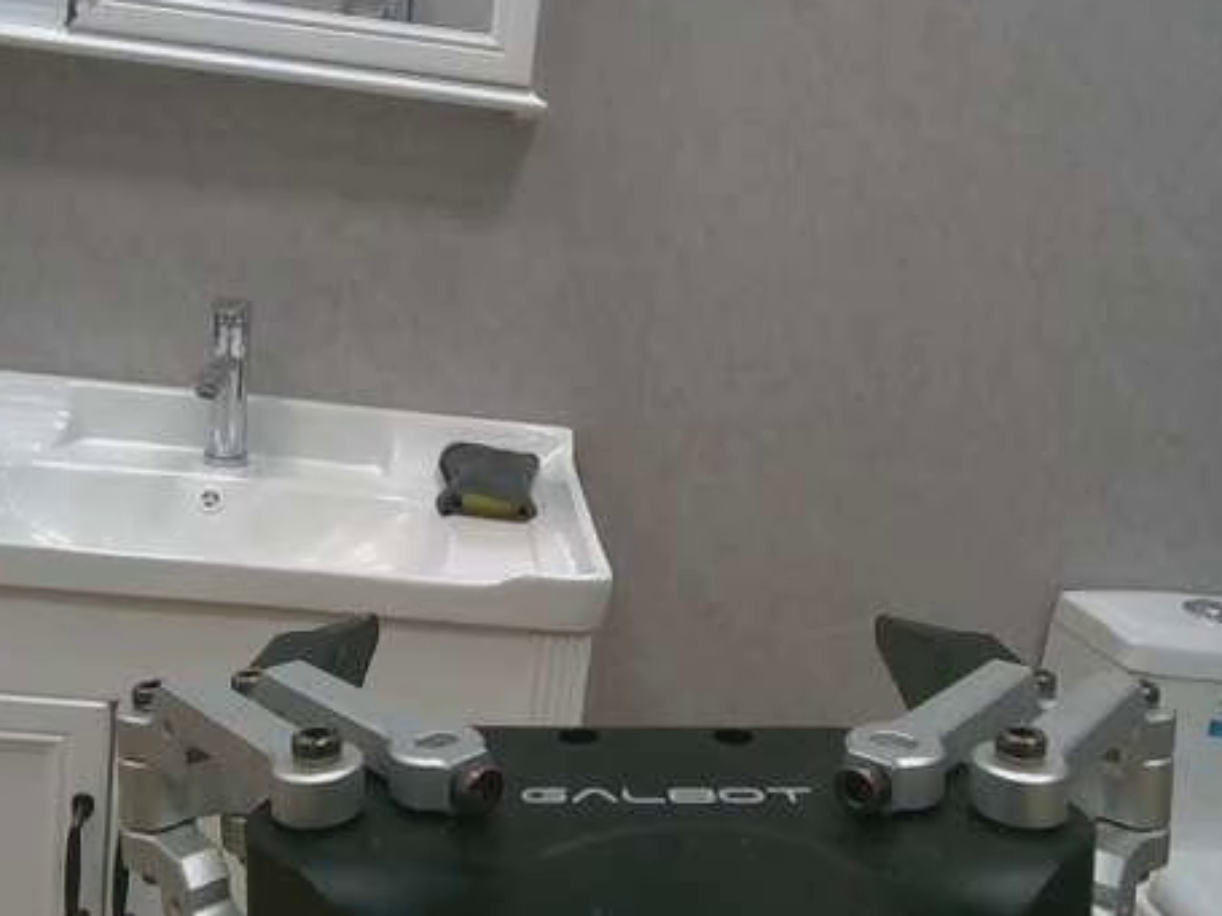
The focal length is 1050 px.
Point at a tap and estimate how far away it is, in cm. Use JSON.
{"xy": [224, 380], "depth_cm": 117.6}
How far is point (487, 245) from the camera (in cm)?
126.2
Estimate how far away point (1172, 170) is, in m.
1.310
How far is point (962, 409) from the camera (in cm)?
134.6
